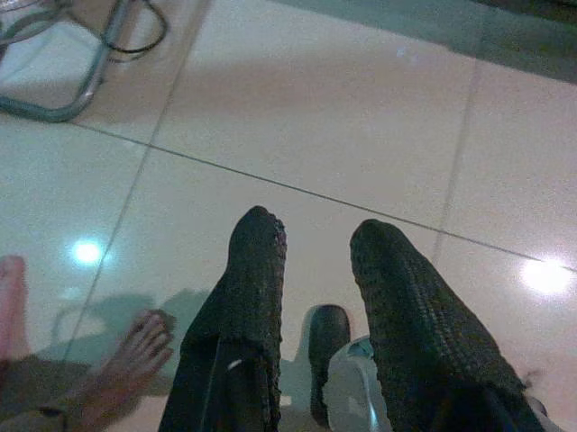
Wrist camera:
[INFO] Euclidean point (317, 336)–point (150, 355) (centimeters): 27.7
[INFO] point (481, 234) camera distance (centimeters): 65.7
[INFO] camera-to-point (317, 336) distance (centimeters): 61.3
